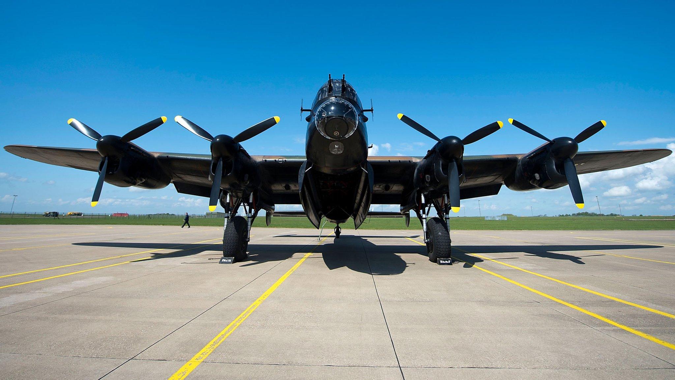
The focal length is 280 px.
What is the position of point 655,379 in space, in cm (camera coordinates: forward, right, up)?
(271, 310, -185)

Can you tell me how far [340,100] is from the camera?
6.74m

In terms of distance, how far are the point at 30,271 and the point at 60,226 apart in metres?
35.3

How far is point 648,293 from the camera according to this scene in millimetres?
5926

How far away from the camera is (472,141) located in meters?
8.87

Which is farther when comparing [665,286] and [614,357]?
[665,286]

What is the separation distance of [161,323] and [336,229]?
1574 centimetres

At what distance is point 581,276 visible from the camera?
7637mm

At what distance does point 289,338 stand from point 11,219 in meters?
76.9

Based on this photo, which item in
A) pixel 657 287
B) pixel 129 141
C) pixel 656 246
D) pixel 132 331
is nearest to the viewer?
pixel 132 331

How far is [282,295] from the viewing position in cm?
554

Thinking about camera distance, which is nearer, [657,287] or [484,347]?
[484,347]

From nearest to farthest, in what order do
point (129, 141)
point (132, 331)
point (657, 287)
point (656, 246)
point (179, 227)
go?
1. point (132, 331)
2. point (657, 287)
3. point (129, 141)
4. point (656, 246)
5. point (179, 227)

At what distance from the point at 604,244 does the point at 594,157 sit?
30.4 ft

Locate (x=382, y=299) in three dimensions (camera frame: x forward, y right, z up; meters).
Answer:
(5.38, 0.86, -2.11)

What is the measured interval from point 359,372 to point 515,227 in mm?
48174

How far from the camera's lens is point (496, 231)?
33375 mm

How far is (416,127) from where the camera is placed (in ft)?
30.2

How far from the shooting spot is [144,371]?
2762mm

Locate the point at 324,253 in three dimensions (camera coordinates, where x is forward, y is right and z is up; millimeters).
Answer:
(12070, -566, -2772)

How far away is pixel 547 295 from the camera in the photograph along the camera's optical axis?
575cm

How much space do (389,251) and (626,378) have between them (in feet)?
35.1
